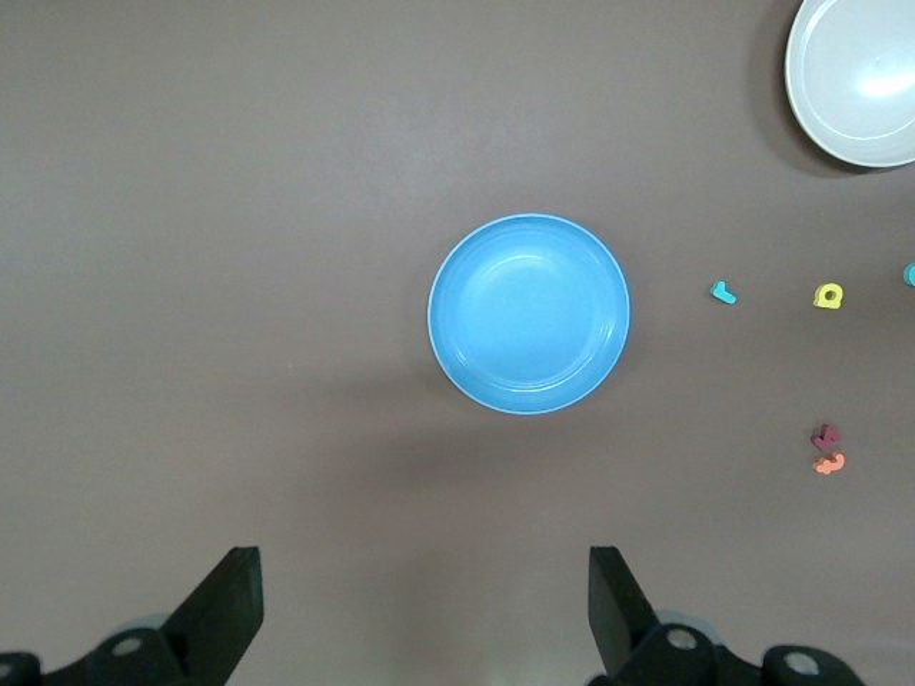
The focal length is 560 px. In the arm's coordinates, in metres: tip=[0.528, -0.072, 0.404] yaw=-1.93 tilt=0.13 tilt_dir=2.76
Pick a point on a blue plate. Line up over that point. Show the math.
Blue plate: at (529, 299)
Spot straight below the gripper: (451, 324)
Error right in the image ~ 0.078 m
Error up in the image ~ 0.022 m
Image right, in the arm's axes = (cos(yaw), sin(yaw)) = (cos(-1.93), sin(-1.93)) = (-0.352, -0.936)
Image up, in the arm's axes = (-sin(yaw), cos(yaw)) = (0.936, -0.352)
Move = error right * image right + error up * image up = 0.078 * (-0.352, -0.936) + 0.022 * (0.936, -0.352) = (-0.007, -0.081) m
Target = tip + move = (0.528, -0.072) + (-0.007, -0.081) = (0.521, -0.153) m
Length of the move = sqrt((-0.007)**2 + (-0.081)**2) = 0.081 m
Lined up already (within 0.02 m)? 0.081 >= 0.02, so no
